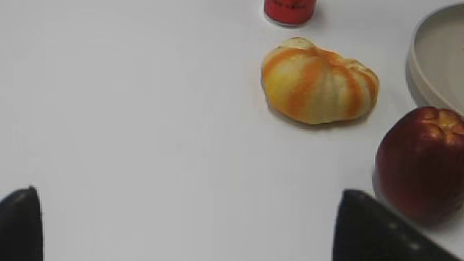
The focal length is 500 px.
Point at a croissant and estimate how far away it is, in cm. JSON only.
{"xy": [313, 85], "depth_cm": 41.1}
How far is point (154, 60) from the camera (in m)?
0.494
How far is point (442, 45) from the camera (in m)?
0.507
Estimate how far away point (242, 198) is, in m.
0.384
